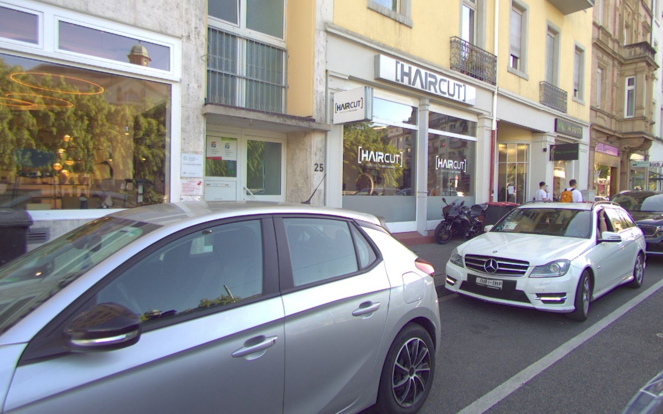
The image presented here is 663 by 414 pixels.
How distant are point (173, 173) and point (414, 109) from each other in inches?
257

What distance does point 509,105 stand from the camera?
42.1 feet

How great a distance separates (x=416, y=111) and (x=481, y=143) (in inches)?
120

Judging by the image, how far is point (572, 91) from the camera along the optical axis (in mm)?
16297

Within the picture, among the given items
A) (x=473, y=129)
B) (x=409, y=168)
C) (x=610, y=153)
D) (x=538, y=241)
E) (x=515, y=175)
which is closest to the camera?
(x=538, y=241)

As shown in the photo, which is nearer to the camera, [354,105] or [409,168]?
[354,105]

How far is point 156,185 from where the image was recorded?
710 centimetres

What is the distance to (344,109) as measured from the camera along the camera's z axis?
7707 mm

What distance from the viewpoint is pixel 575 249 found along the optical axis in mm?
4957

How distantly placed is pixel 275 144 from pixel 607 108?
59.6ft

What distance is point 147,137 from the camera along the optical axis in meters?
7.52

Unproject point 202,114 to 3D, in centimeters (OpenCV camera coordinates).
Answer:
(-203, -141, 621)

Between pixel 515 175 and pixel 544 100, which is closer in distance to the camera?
pixel 544 100

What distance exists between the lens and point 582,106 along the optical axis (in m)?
17.1

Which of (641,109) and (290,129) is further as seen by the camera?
(641,109)

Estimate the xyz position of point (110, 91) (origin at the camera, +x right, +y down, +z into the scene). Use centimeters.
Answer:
(-530, -268, 946)

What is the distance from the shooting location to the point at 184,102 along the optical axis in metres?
6.02

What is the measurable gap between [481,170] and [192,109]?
29.5 feet

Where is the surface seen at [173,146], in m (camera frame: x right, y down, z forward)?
(-2.40, -0.89, 5.99)

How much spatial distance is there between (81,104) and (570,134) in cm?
1793

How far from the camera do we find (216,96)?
284 inches

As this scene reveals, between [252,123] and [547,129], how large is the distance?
1233 cm

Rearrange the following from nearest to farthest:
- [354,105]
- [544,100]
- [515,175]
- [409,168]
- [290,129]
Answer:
[354,105] → [290,129] → [409,168] → [544,100] → [515,175]
